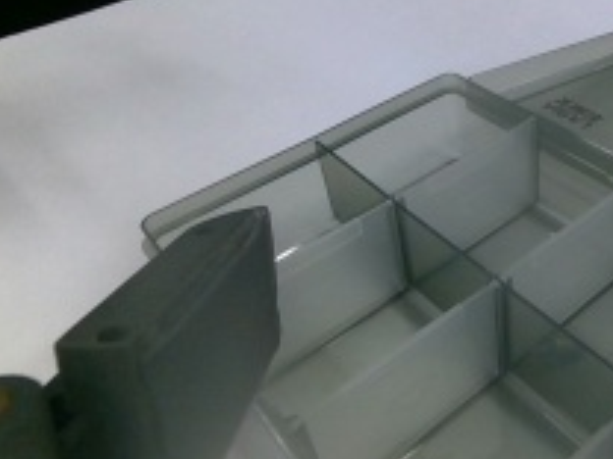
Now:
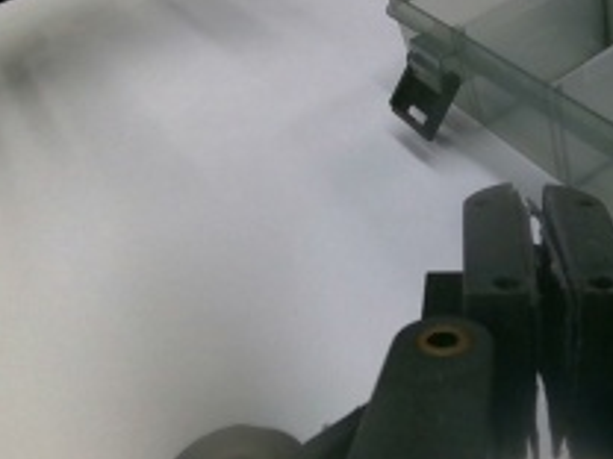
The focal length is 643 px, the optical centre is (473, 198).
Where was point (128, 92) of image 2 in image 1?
out of view
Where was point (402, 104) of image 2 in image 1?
hidden
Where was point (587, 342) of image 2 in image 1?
on the gripper
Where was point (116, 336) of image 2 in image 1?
out of view
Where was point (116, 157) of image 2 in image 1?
out of view
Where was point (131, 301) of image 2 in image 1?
out of view
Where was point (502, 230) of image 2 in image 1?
on the gripper
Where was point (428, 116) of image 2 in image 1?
hidden
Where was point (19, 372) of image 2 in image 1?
out of view
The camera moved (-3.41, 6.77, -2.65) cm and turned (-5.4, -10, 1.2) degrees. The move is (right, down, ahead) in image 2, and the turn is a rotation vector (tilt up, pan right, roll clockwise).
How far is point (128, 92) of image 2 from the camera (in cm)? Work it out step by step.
Match in image 1: out of view, so can't triangulate
Depth ≈ 31.1 cm
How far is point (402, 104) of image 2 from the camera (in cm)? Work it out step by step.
Match in image 1: hidden, so can't triangulate
Depth ≈ 23.5 cm
